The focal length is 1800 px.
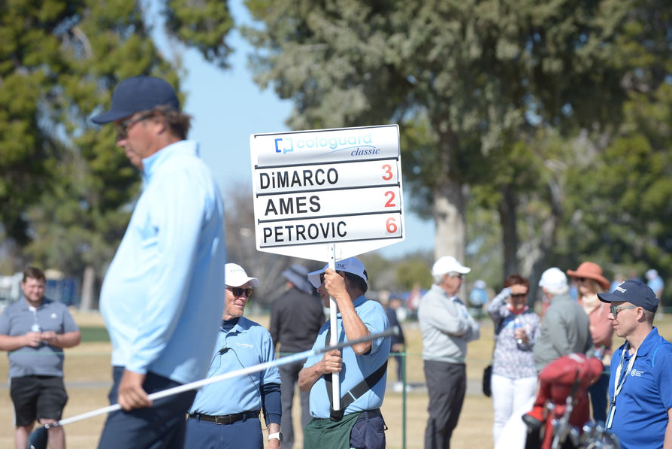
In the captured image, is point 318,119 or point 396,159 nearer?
point 396,159

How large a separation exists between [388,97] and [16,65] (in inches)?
1167

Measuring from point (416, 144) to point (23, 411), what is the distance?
56580mm

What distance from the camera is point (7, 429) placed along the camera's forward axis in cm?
2449

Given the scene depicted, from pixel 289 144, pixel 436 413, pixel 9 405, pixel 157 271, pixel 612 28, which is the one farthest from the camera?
pixel 612 28

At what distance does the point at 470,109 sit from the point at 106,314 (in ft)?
145

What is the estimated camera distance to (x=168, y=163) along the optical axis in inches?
269

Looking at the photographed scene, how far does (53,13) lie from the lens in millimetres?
78897

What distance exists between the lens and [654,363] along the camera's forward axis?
1027 cm

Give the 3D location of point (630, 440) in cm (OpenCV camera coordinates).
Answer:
(170, 125, 1041)

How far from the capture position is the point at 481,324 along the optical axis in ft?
237

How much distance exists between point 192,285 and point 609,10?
4464 cm

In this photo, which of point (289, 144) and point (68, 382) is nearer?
point (289, 144)

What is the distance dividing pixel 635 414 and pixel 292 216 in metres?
2.77

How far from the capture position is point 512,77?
2112 inches

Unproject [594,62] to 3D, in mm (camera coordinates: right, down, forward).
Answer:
(7417, -4664, 51764)

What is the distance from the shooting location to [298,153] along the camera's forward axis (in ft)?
39.5

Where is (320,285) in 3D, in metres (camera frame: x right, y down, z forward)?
(-0.10, 0.40, 11.80)

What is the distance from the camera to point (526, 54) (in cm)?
5120

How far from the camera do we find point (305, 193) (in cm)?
1195

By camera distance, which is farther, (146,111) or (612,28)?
(612,28)

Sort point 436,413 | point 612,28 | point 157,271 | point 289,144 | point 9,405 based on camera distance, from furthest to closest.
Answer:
point 612,28 → point 9,405 → point 436,413 → point 289,144 → point 157,271

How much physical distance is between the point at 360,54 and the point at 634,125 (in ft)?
85.1
